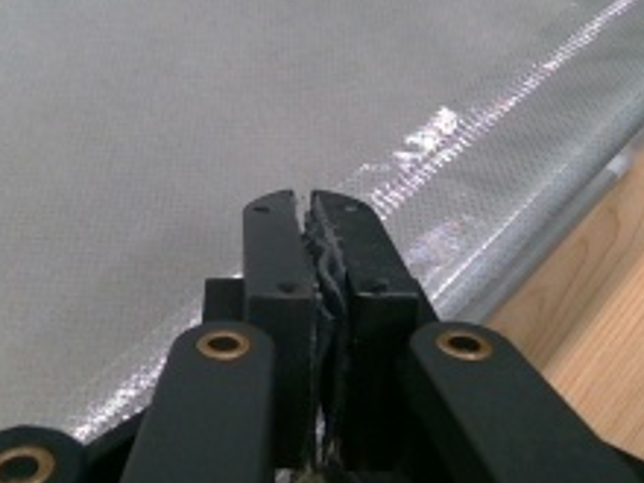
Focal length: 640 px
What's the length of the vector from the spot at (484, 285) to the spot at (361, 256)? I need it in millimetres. About 24mm
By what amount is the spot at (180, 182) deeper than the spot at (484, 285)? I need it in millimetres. About 24mm
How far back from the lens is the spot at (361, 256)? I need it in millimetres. About 87mm
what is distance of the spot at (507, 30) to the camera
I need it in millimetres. About 166mm
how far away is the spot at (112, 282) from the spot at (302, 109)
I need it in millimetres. About 58mm
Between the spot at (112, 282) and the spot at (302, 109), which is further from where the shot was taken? The spot at (302, 109)
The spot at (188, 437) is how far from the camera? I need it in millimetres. About 59mm
